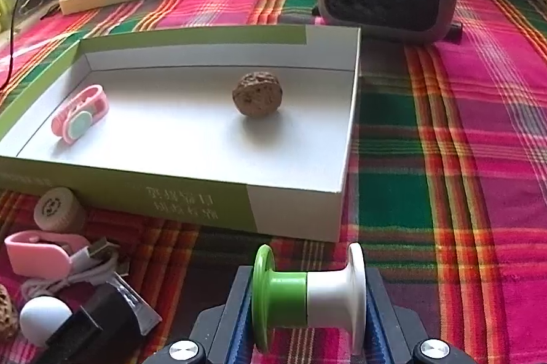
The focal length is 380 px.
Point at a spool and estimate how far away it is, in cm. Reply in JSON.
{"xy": [284, 298], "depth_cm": 10.0}
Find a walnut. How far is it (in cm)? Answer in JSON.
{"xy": [257, 96], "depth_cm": 21.7}
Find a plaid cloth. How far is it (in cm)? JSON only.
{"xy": [513, 204], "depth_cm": 17.9}
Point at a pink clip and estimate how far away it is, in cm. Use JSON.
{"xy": [38, 254], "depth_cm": 14.4}
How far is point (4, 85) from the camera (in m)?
0.29
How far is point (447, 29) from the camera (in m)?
0.27
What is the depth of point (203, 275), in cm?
16.2
